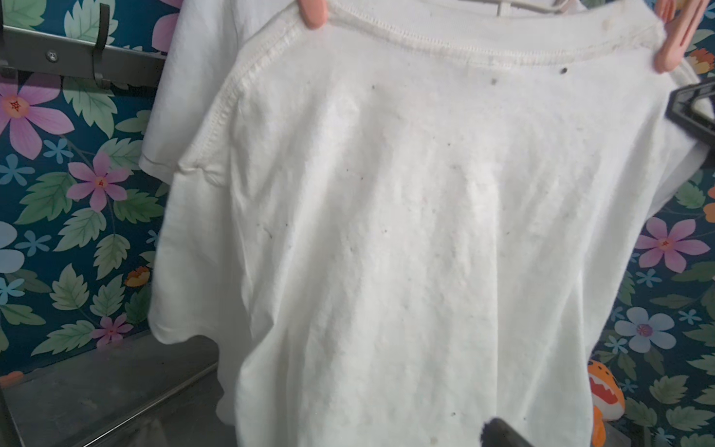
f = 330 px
From the lens, the surface at [556, 67] is about 27.5 cm away.
Of the surface at [165, 7] and the surface at [95, 78], the camera is closer to the surface at [95, 78].
Along the camera's viewing axis, the surface at [24, 235] is 36.0 cm out.
For the surface at [247, 166] versus the surface at [9, 207], the deeper object is the surface at [9, 207].
